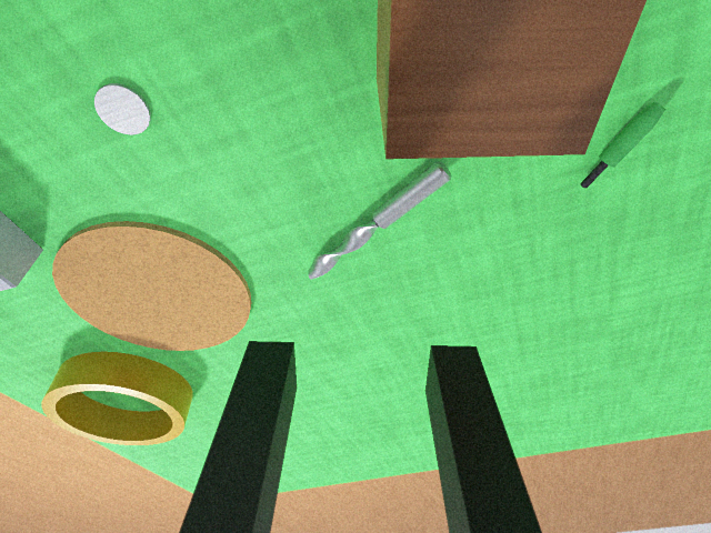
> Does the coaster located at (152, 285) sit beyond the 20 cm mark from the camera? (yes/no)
Yes
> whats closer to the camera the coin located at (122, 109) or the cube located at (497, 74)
The cube
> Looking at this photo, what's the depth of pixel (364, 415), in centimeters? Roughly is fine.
About 36 cm
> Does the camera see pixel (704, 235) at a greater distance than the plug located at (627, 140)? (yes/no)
Yes
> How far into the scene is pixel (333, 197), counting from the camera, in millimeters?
About 203 mm
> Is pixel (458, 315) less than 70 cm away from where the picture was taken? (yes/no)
Yes
